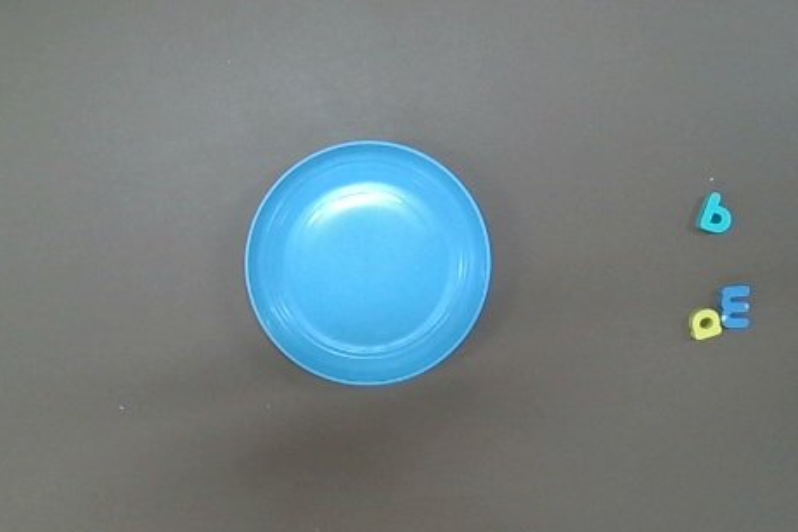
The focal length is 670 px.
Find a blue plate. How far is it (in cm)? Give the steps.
Position in the image: (369, 248)
Endpoints: (246, 262), (490, 262)
Apparent size = 490 - 246 = 244 px
Actual size: about 19.7 cm
Distance = focal length * actual size / apparent size = 670 * 19.7 / 244 = 54.1 cm
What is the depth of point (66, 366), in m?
0.567
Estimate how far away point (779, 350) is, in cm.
58.7
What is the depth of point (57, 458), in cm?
57.8
